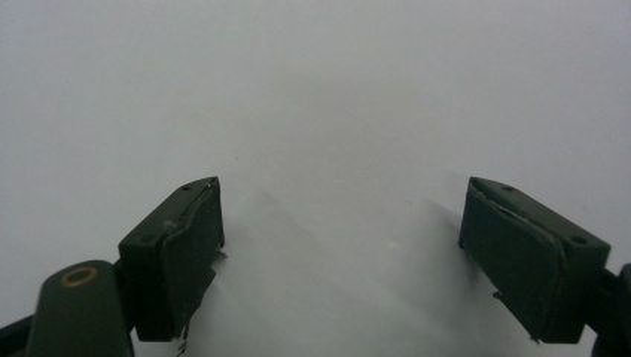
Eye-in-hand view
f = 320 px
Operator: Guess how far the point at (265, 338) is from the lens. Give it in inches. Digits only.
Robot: 3.6
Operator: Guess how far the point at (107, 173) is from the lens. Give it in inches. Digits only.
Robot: 4.6
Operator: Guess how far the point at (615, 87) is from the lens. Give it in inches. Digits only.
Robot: 5.4
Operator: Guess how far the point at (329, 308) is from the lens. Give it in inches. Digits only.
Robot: 3.7
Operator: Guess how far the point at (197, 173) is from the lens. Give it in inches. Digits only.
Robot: 4.6
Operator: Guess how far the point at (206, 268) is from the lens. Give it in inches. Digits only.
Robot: 3.1
